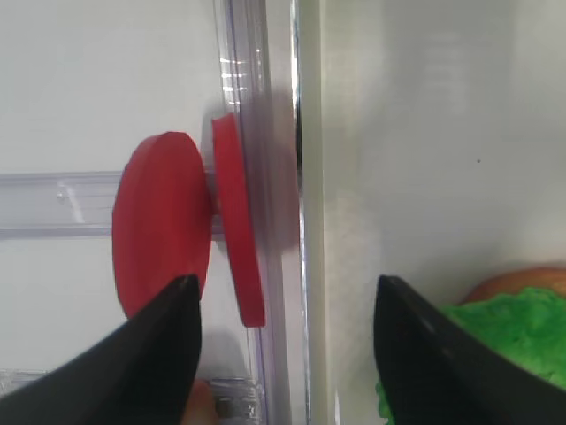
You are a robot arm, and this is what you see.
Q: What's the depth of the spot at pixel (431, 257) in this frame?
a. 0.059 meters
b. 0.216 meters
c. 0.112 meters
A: b
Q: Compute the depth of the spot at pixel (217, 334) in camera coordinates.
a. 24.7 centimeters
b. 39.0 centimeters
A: a
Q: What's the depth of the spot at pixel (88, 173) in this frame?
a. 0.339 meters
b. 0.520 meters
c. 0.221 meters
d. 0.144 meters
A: c
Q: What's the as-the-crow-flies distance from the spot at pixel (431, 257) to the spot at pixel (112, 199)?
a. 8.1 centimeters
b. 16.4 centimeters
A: b
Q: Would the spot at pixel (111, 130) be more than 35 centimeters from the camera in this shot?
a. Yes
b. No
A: b
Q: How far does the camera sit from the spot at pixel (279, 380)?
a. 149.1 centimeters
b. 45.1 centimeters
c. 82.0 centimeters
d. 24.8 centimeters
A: d
